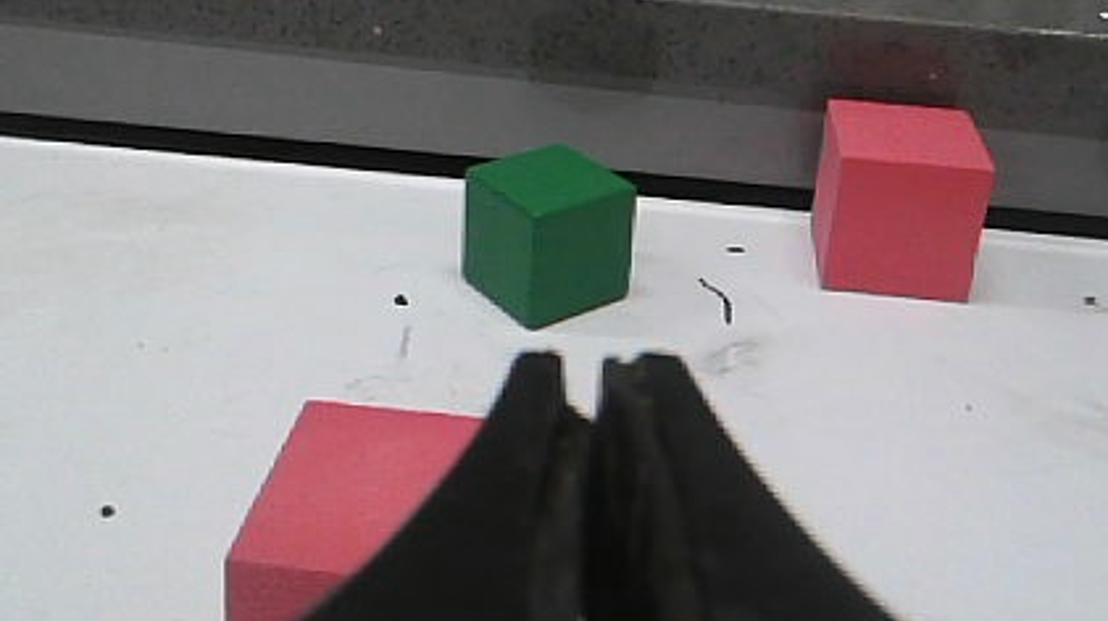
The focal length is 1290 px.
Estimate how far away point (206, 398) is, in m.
0.43
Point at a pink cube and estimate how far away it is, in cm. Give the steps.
Pixel: (906, 172)
Endpoints: (893, 292), (912, 106)
Size in pixels = sqrt((912 - 893)^2 + (292 - 106)^2) = 187 px
Real size: about 7.9 cm
Depth = focal length * real size / size in pixels = 1290 * 7.9 / 187 = 54.5 cm
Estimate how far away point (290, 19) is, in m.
0.57
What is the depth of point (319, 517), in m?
0.29
